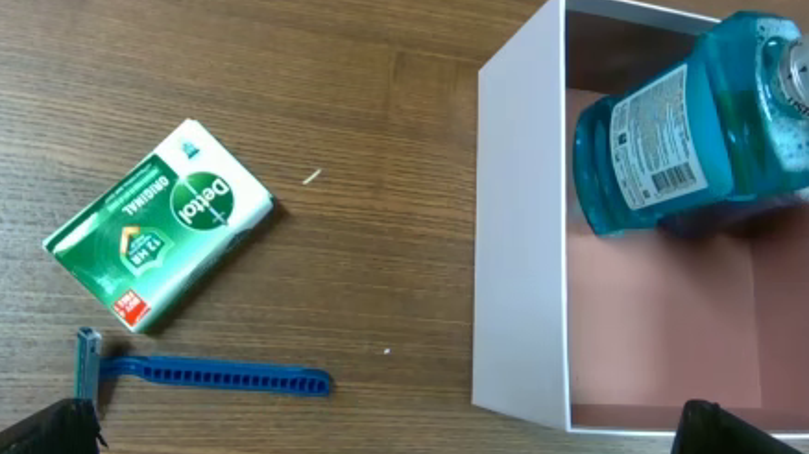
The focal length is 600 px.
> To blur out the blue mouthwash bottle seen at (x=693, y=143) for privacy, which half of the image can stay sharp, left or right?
left
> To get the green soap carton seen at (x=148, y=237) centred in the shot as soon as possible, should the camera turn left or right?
left
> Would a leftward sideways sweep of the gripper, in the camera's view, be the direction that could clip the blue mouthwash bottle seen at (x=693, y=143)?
no
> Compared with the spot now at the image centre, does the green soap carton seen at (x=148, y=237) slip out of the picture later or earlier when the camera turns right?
earlier
